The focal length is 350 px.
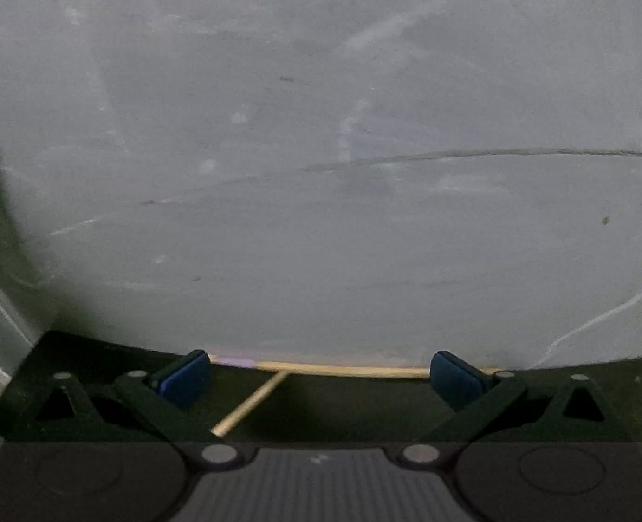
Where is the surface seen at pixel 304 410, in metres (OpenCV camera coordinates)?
(-0.011, 0.098, 0.212)

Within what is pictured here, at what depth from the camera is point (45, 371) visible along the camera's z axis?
0.318m

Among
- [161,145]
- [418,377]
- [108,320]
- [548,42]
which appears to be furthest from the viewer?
[108,320]

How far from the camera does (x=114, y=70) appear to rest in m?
0.118

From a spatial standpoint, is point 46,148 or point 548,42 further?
point 46,148

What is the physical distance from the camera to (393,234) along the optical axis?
14.3 cm

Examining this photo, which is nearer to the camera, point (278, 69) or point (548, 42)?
point (548, 42)

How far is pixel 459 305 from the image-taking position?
0.160 m

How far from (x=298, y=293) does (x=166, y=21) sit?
0.146 m

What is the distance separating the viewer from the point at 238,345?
0.231m

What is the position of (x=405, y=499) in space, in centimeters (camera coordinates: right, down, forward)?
(1.3, 3.7, 4.3)

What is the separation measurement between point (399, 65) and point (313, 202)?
0.219 feet

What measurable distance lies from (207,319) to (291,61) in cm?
16.9

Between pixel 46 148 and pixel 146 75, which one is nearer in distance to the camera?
pixel 146 75

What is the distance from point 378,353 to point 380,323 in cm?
2.9

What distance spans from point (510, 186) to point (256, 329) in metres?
0.166

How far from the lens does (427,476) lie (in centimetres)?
4.8

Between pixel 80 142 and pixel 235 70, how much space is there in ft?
0.350

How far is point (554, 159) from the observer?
0.333 ft

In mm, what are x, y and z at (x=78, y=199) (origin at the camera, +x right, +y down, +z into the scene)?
(-153, -41, 176)

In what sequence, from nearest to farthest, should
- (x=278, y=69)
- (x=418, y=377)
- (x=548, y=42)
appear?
1. (x=548, y=42)
2. (x=278, y=69)
3. (x=418, y=377)

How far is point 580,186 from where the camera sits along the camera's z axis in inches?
4.08

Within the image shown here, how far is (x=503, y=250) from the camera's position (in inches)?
5.24
